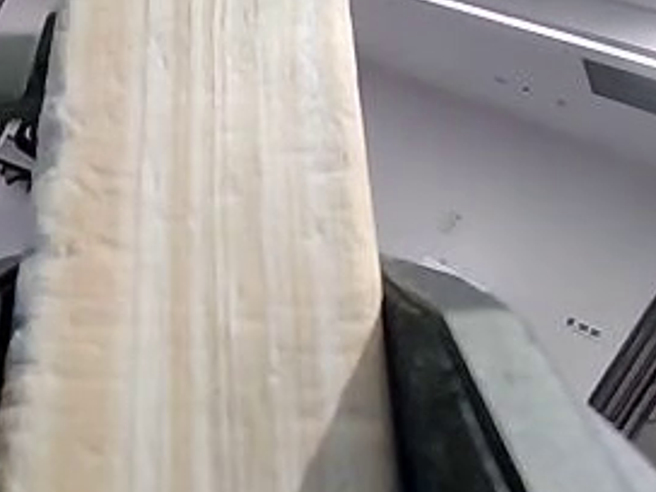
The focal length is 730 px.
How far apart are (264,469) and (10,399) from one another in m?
0.027

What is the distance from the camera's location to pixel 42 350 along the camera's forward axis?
0.242ft

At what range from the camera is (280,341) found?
81 millimetres

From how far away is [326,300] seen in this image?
84mm

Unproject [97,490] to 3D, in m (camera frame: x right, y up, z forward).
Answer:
(-0.022, -0.024, 0.069)

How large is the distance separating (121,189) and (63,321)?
0.018 meters

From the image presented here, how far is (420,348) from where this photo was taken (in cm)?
7.8

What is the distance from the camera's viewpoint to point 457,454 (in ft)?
0.224

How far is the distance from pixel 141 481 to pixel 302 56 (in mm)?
57

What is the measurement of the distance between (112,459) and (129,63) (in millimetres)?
49

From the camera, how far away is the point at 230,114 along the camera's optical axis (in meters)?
0.092

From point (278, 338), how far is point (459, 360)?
2.0 cm

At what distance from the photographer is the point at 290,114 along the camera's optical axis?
0.093 meters

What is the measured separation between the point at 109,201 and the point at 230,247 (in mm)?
15

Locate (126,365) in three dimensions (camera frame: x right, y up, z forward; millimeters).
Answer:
(-21, -13, 75)

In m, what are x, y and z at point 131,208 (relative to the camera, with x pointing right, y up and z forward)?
(-0.023, 0.004, 0.083)

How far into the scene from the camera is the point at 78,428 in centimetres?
7.1

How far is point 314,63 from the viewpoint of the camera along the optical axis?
9.7 centimetres
